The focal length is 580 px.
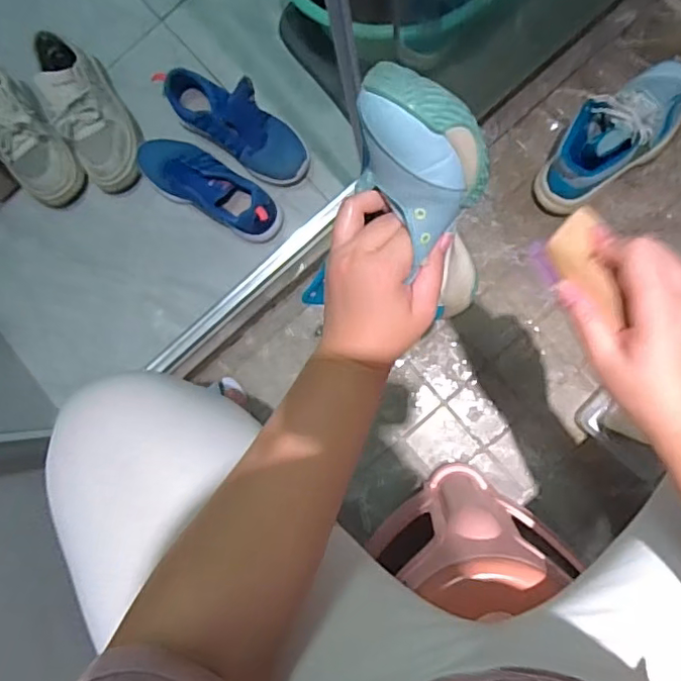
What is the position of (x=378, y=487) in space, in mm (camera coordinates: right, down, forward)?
(61, 237, 938)

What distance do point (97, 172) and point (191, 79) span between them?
224 millimetres

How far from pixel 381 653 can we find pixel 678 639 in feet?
0.714

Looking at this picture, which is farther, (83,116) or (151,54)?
(151,54)

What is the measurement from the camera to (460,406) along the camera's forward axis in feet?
3.080

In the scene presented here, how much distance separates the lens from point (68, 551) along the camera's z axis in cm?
46.2

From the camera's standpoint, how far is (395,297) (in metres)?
0.412

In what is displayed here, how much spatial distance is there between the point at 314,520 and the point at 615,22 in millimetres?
1011

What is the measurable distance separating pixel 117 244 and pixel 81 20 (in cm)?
43.7

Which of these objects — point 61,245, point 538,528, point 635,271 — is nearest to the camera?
point 635,271

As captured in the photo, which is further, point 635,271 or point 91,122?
point 91,122

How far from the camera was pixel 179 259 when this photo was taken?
3.396 ft

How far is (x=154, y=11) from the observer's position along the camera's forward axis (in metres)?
1.065

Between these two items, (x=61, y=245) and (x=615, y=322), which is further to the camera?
(x=61, y=245)

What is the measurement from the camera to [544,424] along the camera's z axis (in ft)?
3.039

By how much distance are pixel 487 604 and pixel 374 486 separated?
0.384m

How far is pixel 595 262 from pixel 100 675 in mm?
392

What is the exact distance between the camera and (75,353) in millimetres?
1008

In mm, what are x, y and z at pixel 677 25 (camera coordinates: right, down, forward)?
(557, -520, 964)

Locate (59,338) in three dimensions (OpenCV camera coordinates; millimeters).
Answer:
(-488, -3, 1012)

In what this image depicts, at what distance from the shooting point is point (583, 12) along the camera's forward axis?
38.46 inches

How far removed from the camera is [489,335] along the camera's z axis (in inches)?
37.34

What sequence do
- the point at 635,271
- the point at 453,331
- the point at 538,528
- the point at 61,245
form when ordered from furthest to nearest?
the point at 61,245, the point at 453,331, the point at 538,528, the point at 635,271
